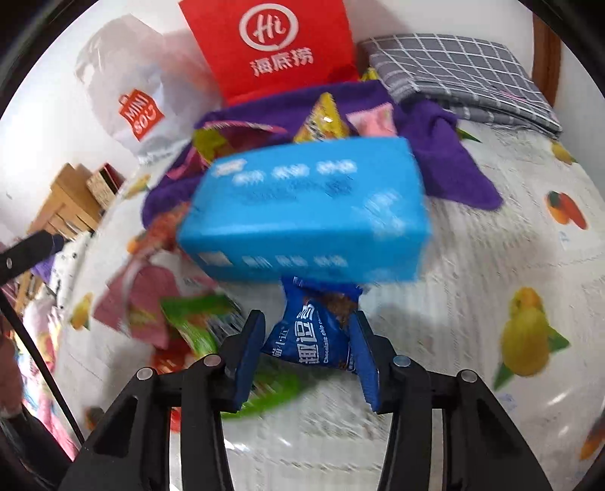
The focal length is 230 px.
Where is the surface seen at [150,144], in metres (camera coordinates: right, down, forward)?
(-0.312, -0.224, 0.348)

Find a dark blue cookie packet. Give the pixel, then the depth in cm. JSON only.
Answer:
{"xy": [308, 332], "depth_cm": 11.3}

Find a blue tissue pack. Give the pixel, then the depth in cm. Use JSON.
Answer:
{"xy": [306, 212], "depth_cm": 11.9}

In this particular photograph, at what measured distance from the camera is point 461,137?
0.21 metres

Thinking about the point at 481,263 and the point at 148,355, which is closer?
the point at 481,263

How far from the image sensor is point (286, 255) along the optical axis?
13.6 cm

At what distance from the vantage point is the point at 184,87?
27.8 cm

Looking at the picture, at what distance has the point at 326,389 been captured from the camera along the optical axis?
121 mm

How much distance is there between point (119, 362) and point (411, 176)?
0.952 feet

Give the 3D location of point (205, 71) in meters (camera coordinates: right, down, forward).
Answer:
(-0.191, -0.347, 0.301)

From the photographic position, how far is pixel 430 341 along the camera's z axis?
0.399ft

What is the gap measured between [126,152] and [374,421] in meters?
0.84

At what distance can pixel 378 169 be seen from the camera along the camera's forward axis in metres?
0.12

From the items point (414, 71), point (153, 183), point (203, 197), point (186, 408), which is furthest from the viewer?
point (153, 183)

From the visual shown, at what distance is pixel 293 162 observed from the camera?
0.464 ft

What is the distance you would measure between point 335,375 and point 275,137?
23.2cm

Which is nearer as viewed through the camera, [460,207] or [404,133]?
[460,207]

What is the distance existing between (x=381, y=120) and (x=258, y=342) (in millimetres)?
245

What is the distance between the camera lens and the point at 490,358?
4.02 inches
